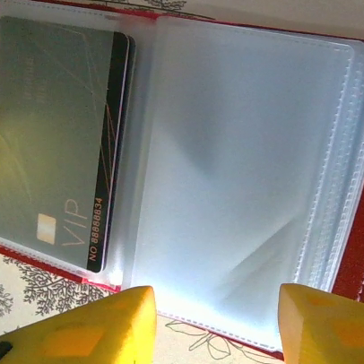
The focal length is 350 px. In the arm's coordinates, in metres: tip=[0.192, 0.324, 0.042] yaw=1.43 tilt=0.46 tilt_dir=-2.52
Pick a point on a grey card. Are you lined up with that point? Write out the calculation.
Grey card: pixel (49, 152)
Spot straight below the gripper: (236, 275)
Offset right in the picture ≈ -0.069 m
Offset up in the picture ≈ 0.039 m
Picture right, in the arm's axes = (cos(yaw), sin(yaw)) = (cos(1.43), sin(1.43)) = (0.140, 0.990)
Picture up, in the arm's axes = (-sin(yaw), cos(yaw)) = (-0.990, 0.140)
Move = offset right * picture right + offset up * picture up = -0.069 * (0.140, 0.990) + 0.039 * (-0.990, 0.140) = (-0.048, -0.063) m
Goal = tip + move = (0.192, 0.324) + (-0.048, -0.063) = (0.144, 0.261) m
Distance to move = sqrt((-0.048)^2 + (-0.063)^2) = 0.079 m
Lined up (within 0.02 m)? 0.079 >= 0.02, so no
